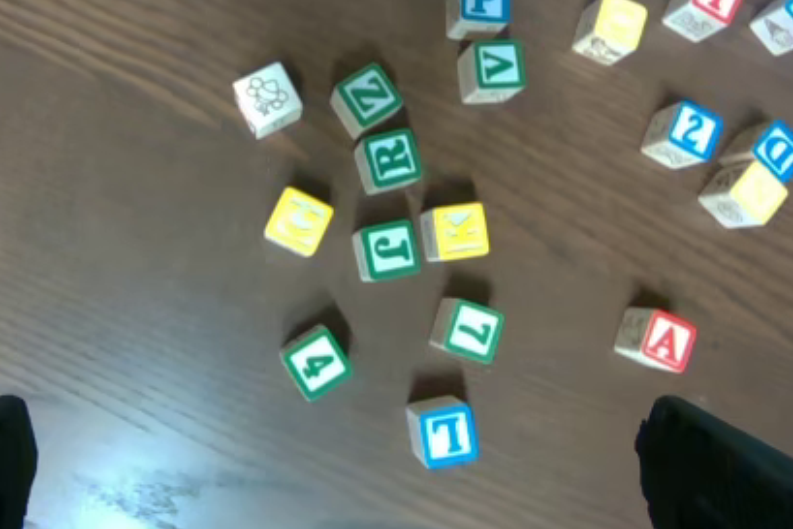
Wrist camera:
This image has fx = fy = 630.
Query: If this photo were mirrored horizontally, which would appear on the left, the red-edged block at pixel <658, 336> or the yellow cube at pixel <299, 219>?
Result: the red-edged block
Query: Would the yellow cube at pixel <299, 219> have a bigger row number than the red-edged block at pixel <658, 336> in an image array where row 0 is the top?
Result: no
Query: If you slide a card upward over the picture from the bottom, which of the yellow cube at pixel <299, 219> or the red-edged block at pixel <658, 336> disappears sooner?
Result: the red-edged block
